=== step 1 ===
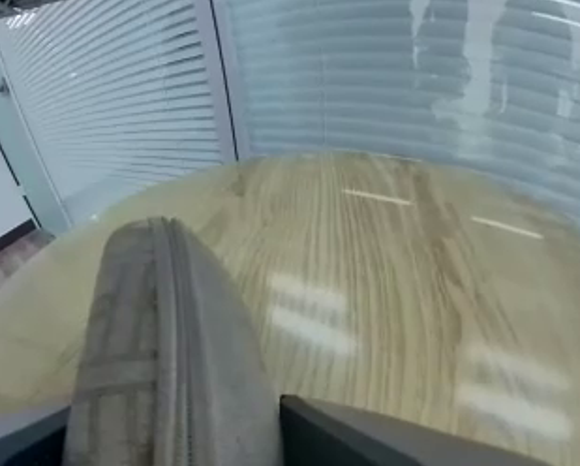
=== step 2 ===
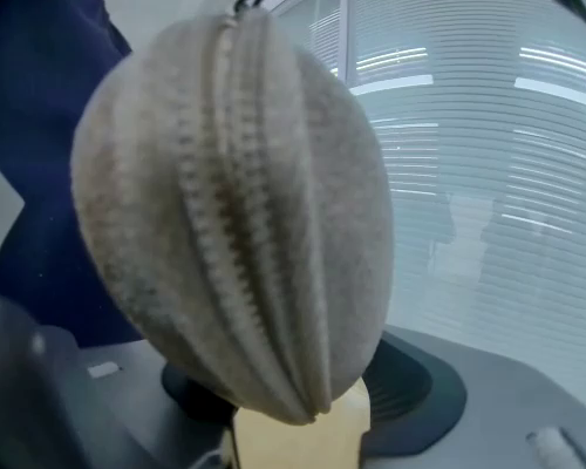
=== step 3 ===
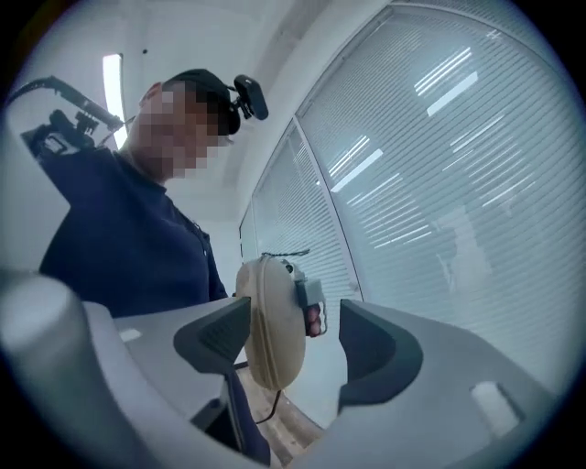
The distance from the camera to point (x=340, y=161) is 579 millimetres.
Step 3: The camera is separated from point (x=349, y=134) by 524 millimetres.
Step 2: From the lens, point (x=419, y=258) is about 1195 millimetres away.
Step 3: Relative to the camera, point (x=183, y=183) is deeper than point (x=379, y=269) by 1880 millimetres.
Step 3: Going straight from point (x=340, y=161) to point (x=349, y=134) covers 132 millimetres.
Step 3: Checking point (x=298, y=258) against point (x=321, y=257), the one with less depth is point (x=321, y=257).
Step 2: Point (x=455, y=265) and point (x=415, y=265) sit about 310 millimetres from each other.
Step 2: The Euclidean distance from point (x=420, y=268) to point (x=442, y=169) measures 803 millimetres.
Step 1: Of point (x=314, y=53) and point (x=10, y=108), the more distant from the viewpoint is point (x=10, y=108).
